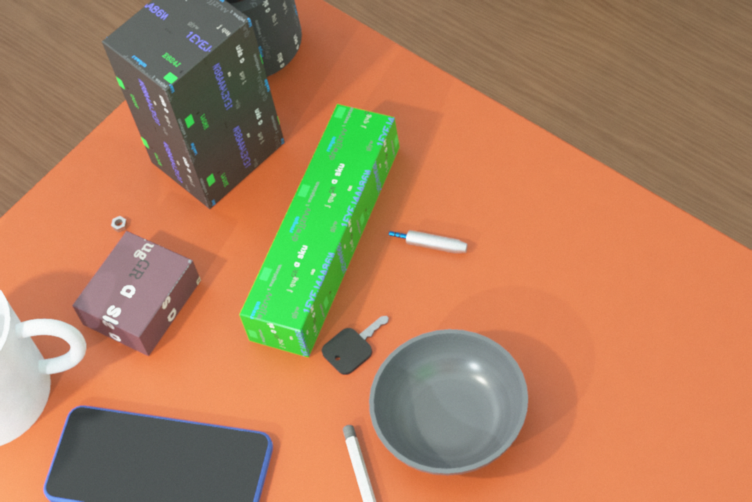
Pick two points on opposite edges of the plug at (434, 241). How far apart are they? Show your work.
True size: about 5.6 cm
Edge pixels: (388, 233), (467, 248)
Size in pixels = sqrt((467 - 388)^2 + (248 - 233)^2) = 80 px
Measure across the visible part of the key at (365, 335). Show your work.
True size: about 5.0 cm
Edge pixels: (331, 364), (387, 317)
Size in pixels = sqrt((387 - 331)^2 + (364 - 317)^2) = 73 px
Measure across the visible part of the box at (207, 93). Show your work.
True size: about 10.1 cm
Edge pixels: (136, 123), (264, 70)
Size in pixels = sqrt((264 - 136)^2 + (123 - 70)^2) = 139 px
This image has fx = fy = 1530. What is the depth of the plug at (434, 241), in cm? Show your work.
Depth = focal length * true size / size in pixels = 1530 * 5.6 / 80 = 107.1 cm
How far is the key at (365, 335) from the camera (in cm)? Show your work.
Depth = focal length * true size / size in pixels = 1530 * 5.0 / 73 = 104.8 cm
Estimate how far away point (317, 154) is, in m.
1.065
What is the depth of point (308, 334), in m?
1.011
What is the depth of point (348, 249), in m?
1.049
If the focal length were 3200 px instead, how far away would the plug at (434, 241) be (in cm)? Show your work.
Depth = focal length * true size / size in pixels = 3200 * 5.6 / 80 = 224.0 cm
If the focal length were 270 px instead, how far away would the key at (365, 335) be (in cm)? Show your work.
Depth = focal length * true size / size in pixels = 270 * 5.0 / 73 = 18.5 cm
